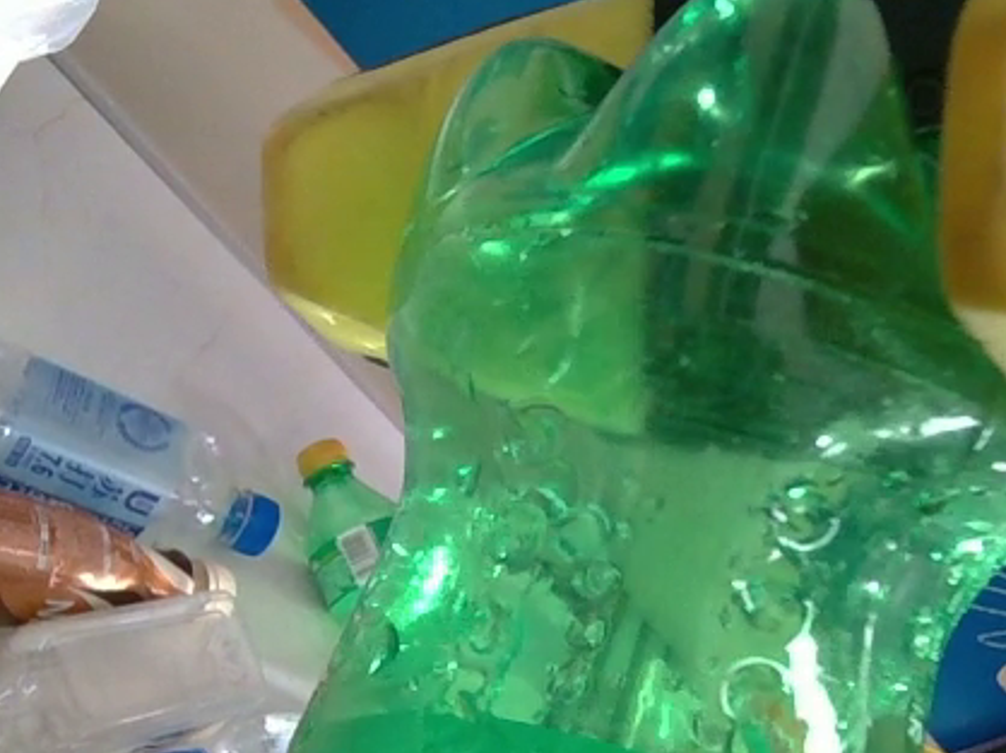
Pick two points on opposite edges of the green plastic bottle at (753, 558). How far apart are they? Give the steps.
Real size ≈ 4.2 cm
Opposite edges: (404, 475), (963, 609)
Size in pixels = √((963 - 404)² + (609 - 475)²) = 575 px
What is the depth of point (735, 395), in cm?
5.8
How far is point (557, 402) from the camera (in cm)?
6.2
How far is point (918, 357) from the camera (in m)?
0.058
